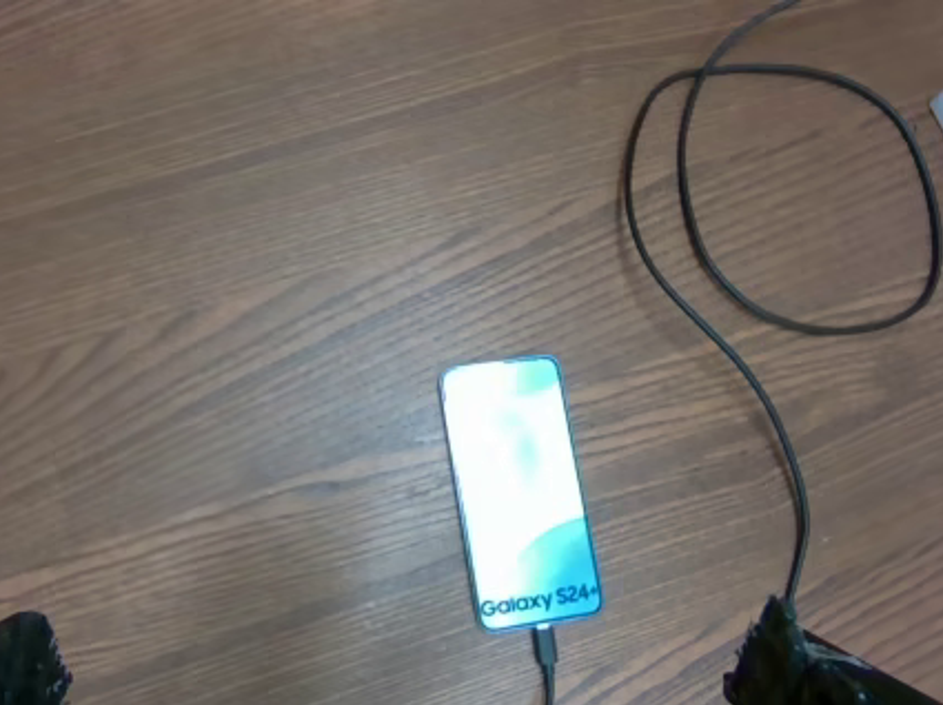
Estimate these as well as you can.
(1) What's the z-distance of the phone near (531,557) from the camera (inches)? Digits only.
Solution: 16.8
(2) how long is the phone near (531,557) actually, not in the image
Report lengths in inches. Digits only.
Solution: 6.2
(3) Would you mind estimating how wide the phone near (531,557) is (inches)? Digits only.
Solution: 2.9
